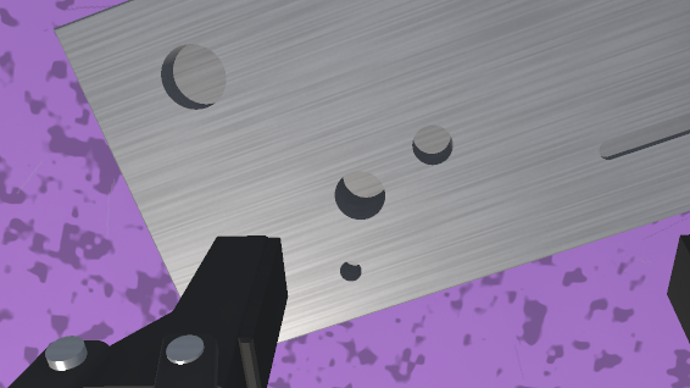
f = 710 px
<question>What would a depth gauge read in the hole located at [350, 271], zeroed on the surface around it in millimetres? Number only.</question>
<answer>11</answer>
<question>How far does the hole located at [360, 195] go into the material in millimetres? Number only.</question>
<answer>19</answer>
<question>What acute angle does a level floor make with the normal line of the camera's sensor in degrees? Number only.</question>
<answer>73</answer>
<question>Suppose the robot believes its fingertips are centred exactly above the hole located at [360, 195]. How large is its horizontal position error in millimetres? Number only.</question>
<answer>24</answer>
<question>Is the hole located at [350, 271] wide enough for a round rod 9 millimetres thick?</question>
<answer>No</answer>
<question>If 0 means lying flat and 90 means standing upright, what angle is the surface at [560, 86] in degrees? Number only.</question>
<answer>0</answer>
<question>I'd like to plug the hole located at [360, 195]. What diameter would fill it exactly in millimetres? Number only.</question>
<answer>12</answer>
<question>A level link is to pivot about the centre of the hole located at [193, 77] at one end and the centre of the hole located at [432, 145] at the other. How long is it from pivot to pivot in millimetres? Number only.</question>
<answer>58</answer>
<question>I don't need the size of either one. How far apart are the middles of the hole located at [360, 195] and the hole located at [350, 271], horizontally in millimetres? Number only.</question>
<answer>20</answer>
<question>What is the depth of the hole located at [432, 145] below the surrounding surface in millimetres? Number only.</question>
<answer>12</answer>
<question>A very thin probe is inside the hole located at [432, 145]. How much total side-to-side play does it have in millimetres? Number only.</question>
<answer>10</answer>
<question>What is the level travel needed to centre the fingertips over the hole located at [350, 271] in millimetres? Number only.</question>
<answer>35</answer>
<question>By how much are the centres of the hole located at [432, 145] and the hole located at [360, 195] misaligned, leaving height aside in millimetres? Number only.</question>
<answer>21</answer>
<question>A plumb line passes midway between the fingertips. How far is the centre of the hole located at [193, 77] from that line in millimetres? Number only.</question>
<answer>67</answer>
